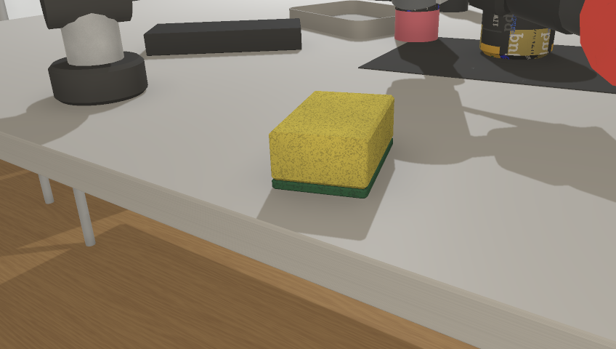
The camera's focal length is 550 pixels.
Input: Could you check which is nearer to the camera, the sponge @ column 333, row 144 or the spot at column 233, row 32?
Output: The sponge @ column 333, row 144
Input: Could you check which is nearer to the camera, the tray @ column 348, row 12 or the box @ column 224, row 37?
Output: The box
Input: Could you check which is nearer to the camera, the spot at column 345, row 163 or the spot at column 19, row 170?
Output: The spot at column 345, row 163
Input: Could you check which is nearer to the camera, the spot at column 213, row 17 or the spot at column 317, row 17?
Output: The spot at column 317, row 17
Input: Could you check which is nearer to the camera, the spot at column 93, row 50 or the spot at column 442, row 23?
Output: The spot at column 93, row 50
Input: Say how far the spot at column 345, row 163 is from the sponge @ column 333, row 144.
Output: 0.014 meters
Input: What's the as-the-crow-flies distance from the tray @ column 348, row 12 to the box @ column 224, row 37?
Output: 0.346 meters
